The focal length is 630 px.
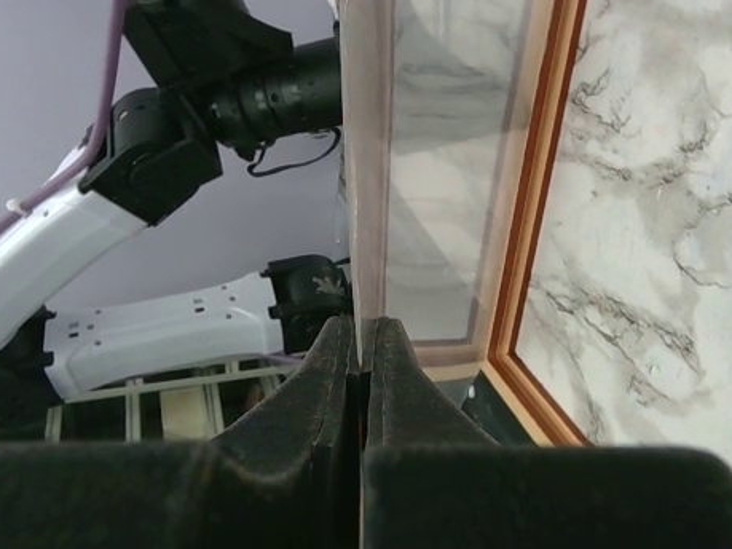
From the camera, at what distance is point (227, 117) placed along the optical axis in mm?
404

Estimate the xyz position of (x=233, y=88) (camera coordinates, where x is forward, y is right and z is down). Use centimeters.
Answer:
(39.8, -8.4, -11.9)

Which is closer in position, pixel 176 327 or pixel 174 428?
pixel 176 327

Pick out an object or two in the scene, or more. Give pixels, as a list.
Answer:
- clear pane (431, 99)

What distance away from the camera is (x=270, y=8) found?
71.0 centimetres

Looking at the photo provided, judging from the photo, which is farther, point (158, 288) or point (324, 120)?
point (158, 288)

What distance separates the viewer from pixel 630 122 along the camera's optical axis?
0.325 metres

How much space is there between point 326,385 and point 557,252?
0.333 metres

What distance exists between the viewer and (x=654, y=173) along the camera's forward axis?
31.3 centimetres

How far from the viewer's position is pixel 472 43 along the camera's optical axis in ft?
1.211

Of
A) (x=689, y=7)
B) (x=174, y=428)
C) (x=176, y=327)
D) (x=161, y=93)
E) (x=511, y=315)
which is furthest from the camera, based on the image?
(x=174, y=428)

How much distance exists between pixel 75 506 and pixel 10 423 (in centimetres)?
57.4

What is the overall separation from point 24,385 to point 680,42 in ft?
1.682

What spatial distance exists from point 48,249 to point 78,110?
34.4 cm

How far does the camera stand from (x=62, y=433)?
9.085 ft

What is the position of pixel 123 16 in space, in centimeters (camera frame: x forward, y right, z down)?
(35.3, -13.8, -14.6)

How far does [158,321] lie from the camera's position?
0.550 m

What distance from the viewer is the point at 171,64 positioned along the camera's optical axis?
1.237 ft
